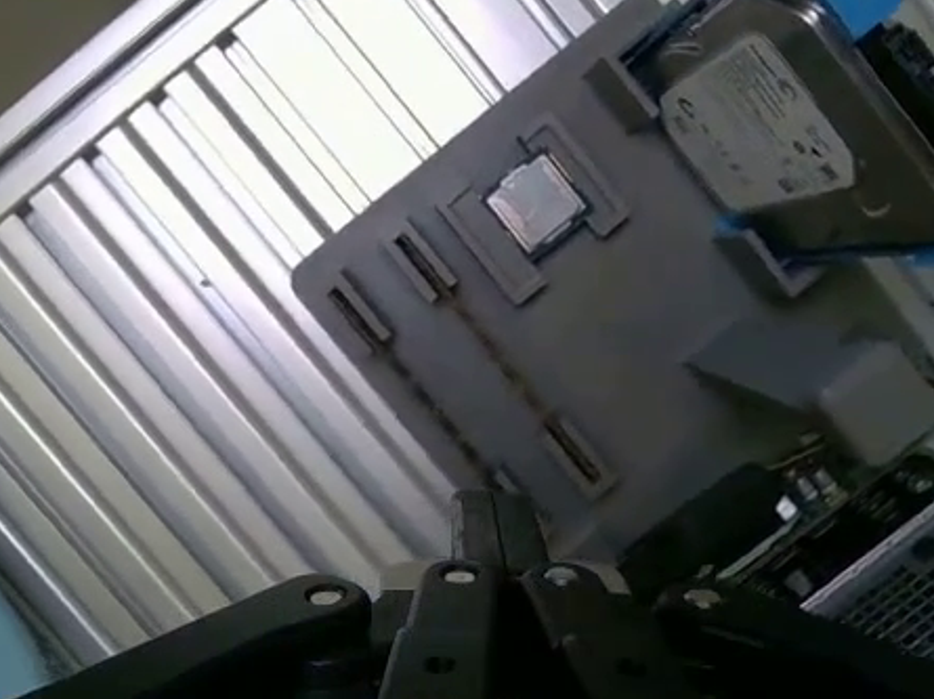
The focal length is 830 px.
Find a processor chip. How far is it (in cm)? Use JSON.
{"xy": [536, 202], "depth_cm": 35.8}
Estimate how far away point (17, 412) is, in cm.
37.9
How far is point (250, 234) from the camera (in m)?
0.376
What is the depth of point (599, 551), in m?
0.373
